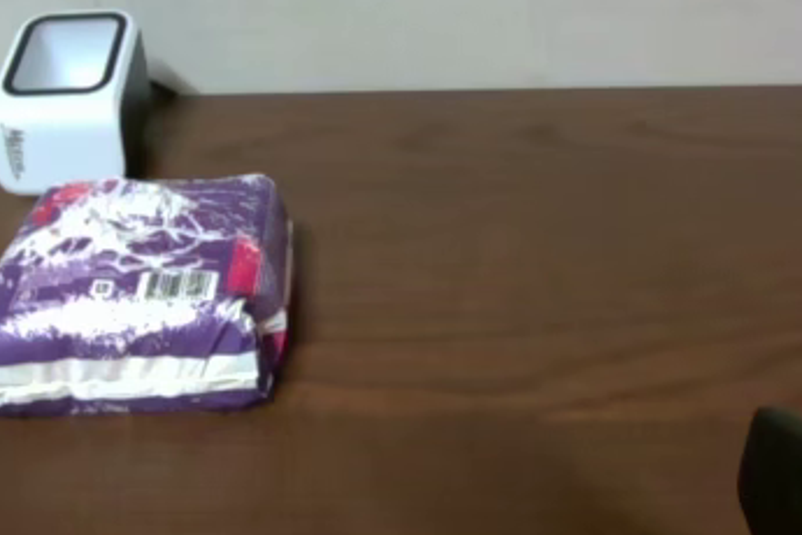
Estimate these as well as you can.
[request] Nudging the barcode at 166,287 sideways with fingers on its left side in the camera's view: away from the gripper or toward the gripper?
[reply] toward the gripper
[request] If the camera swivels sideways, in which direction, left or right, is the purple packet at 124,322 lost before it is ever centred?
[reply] right
